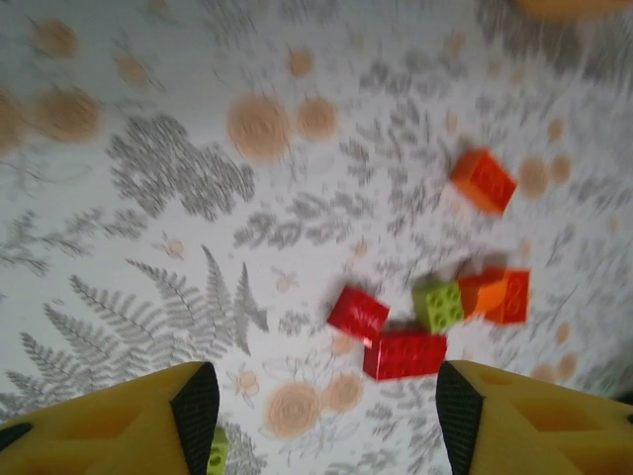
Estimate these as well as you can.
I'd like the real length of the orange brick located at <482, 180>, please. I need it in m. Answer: 0.053
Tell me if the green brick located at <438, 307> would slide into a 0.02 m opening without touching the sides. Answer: no
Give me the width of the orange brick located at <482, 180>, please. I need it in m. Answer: 0.036
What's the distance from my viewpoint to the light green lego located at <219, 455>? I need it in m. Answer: 0.230
